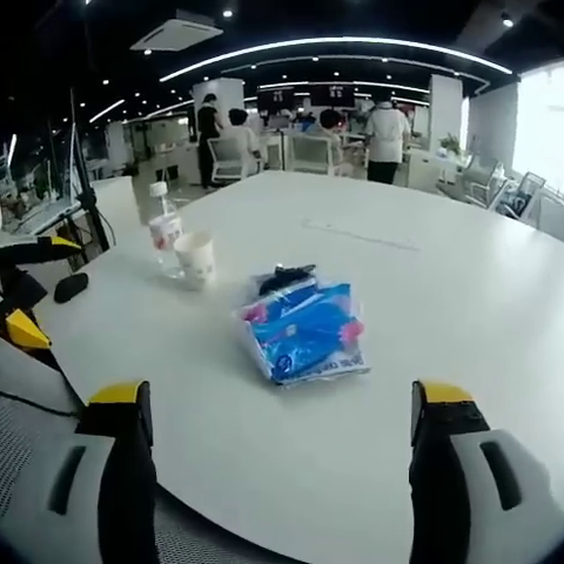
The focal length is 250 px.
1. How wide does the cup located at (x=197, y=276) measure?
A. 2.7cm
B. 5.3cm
B
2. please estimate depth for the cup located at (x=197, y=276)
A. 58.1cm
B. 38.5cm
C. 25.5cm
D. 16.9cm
B
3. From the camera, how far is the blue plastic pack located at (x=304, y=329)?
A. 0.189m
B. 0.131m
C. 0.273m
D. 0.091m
C
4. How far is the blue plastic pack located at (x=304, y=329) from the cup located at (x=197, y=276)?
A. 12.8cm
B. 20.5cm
B
